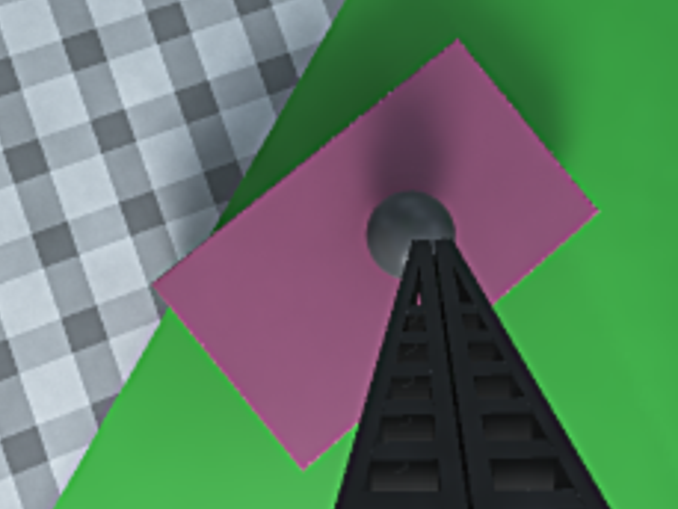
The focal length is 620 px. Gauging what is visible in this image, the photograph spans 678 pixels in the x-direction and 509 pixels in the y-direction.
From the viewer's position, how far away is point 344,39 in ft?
1.168

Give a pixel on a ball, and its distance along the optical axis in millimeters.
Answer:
[404,226], 275 millimeters

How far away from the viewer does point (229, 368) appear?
319mm

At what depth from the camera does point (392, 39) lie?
0.357 metres

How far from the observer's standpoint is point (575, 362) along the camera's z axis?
37.8 cm

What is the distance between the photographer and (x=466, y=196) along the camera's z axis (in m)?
0.316

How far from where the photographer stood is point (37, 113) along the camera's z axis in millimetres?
356

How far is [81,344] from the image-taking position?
1.209 ft

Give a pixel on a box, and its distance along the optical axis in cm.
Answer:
(315, 270), 31.7 cm

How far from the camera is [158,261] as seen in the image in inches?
14.41
